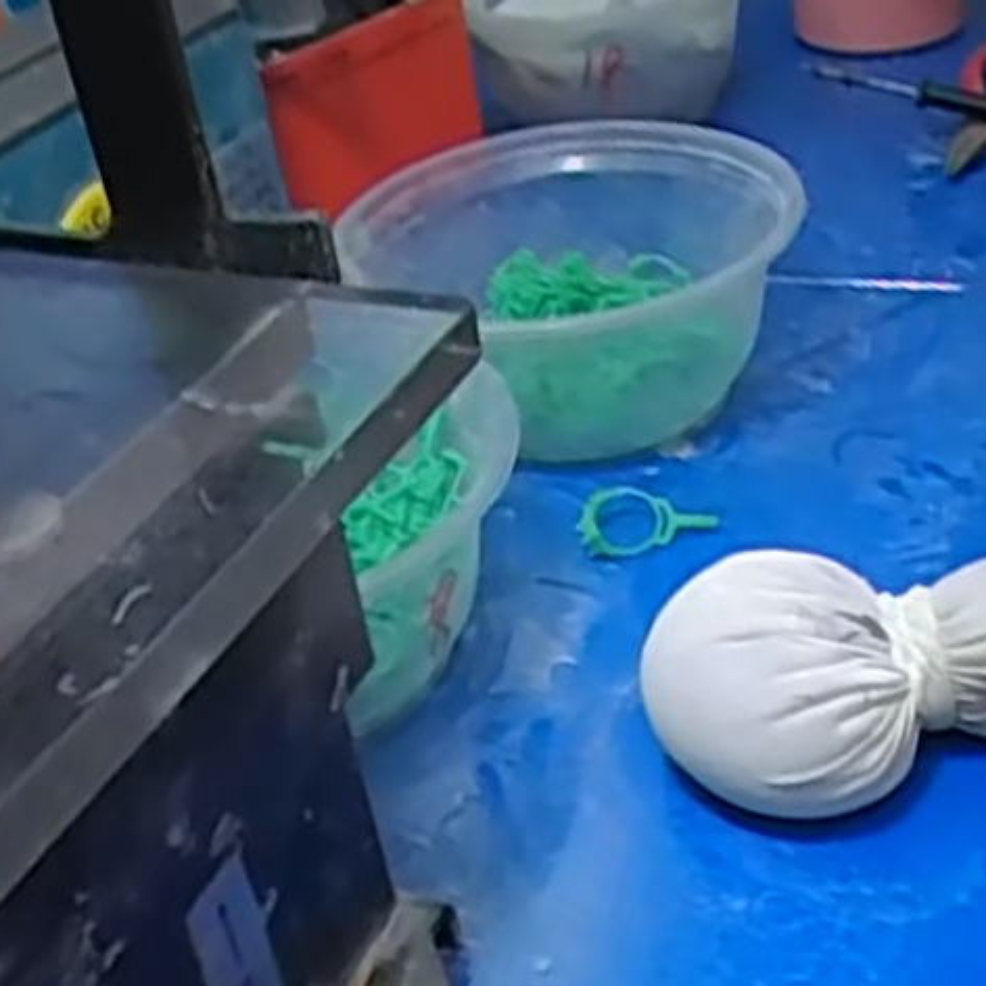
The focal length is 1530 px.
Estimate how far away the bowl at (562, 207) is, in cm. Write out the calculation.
Edges: (332, 231), (797, 231)
Real size ~ 14.2 cm
Size in the image = 797 - 332 = 465 px
Distance = focal length * real size / size in the image = 1530 * 14.2 / 465 = 46.7 cm
